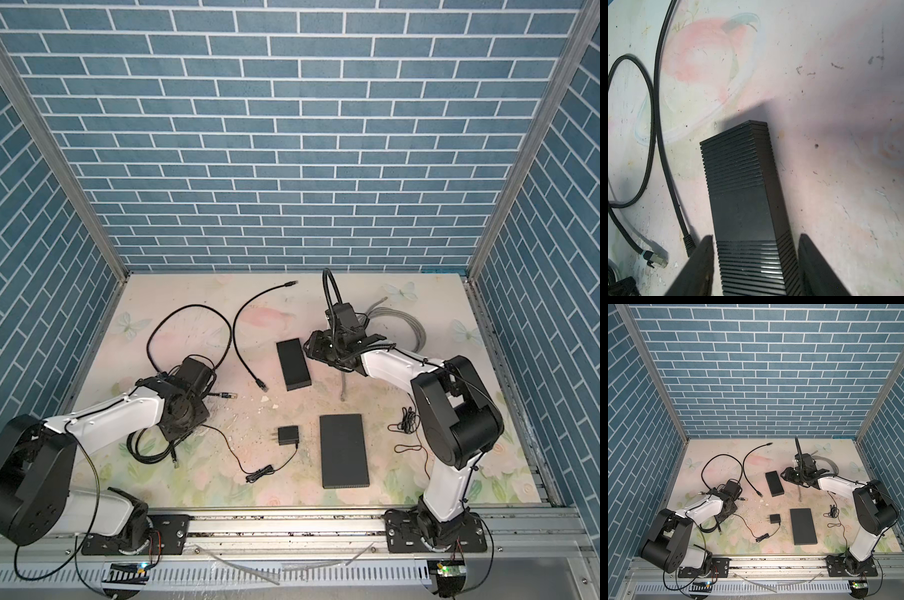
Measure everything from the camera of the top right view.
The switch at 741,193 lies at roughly 6 in from the camera.
